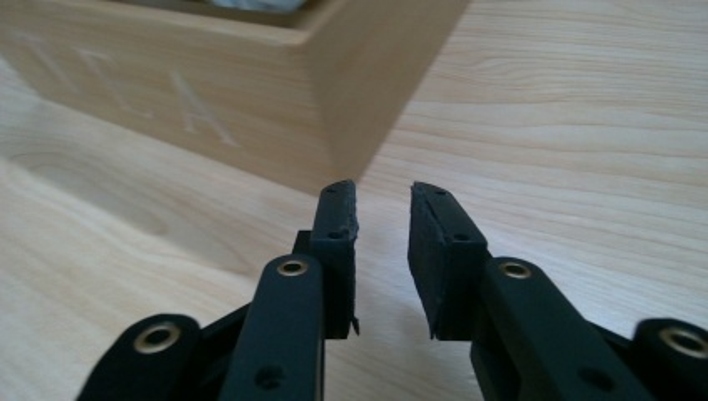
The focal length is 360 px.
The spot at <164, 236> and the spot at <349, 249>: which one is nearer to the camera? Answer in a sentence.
The spot at <349, 249> is closer to the camera.
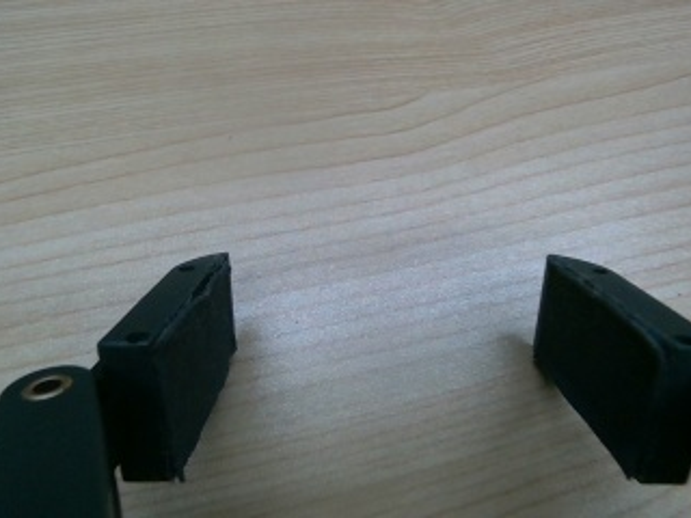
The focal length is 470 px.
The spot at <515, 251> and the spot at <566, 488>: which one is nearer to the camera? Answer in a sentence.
The spot at <566, 488> is closer to the camera.
